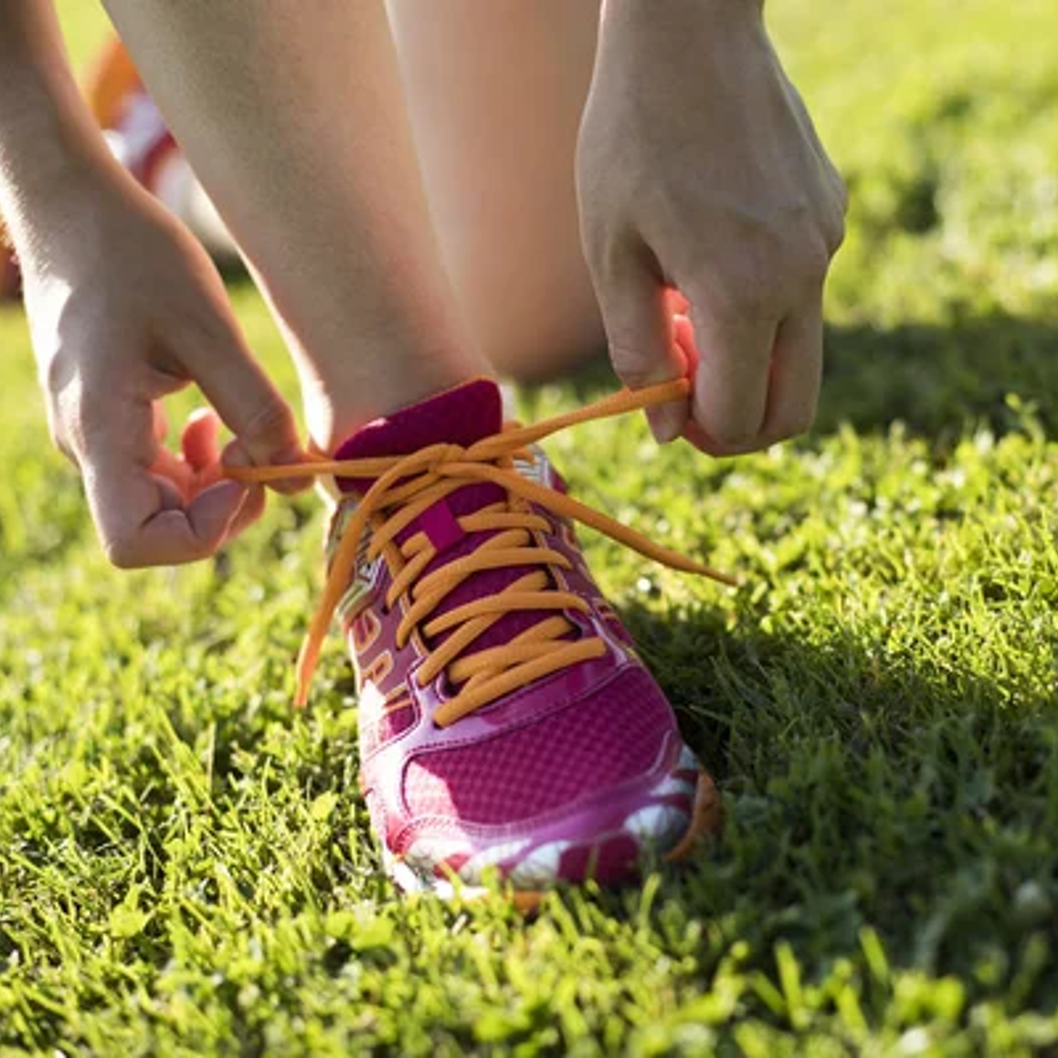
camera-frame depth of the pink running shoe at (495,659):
0.732 meters
